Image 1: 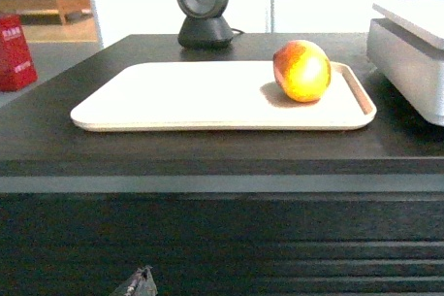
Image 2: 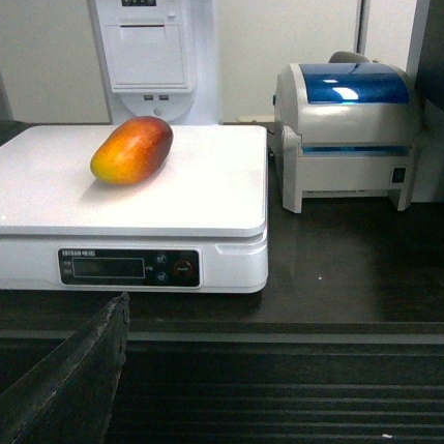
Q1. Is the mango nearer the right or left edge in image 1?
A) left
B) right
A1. B

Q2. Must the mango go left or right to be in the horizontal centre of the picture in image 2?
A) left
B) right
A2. B

